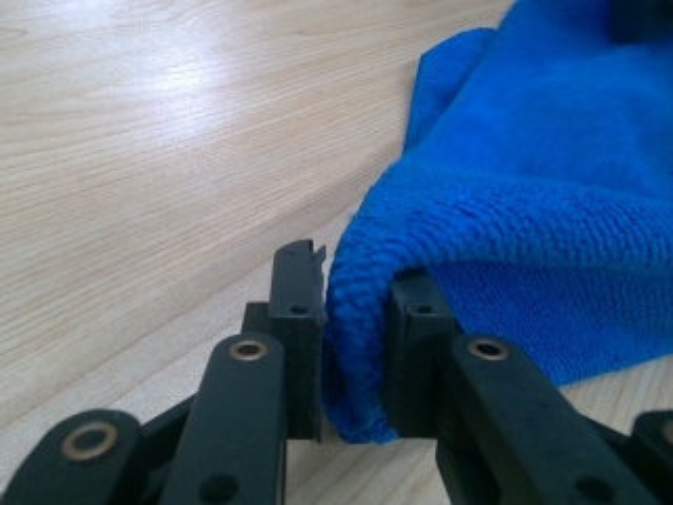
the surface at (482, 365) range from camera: 6.9 centimetres.
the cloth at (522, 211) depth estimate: 9.9 centimetres.
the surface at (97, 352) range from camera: 11.5 centimetres.
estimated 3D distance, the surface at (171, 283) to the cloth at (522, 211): 9.6 centimetres.
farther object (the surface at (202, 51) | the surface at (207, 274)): The surface at (202, 51).
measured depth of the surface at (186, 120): 17.5 centimetres.
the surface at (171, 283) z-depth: 13.2 centimetres.
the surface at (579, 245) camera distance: 11.8 centimetres.
